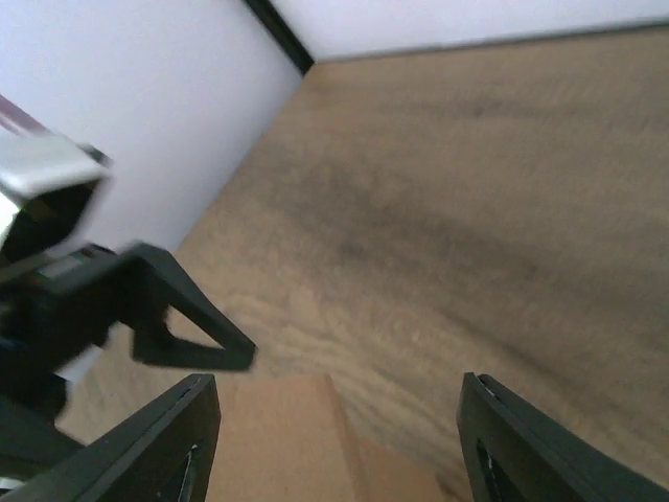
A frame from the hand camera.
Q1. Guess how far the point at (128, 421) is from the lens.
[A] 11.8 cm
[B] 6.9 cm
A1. B

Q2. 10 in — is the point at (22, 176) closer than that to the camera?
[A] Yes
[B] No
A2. A

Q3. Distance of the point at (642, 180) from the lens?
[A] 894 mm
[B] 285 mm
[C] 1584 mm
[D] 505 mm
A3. B

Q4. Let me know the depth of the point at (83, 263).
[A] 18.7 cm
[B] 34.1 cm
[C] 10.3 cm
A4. A

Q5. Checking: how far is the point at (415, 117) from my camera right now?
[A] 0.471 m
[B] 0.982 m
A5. A

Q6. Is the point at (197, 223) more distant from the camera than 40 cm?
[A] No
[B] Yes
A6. B

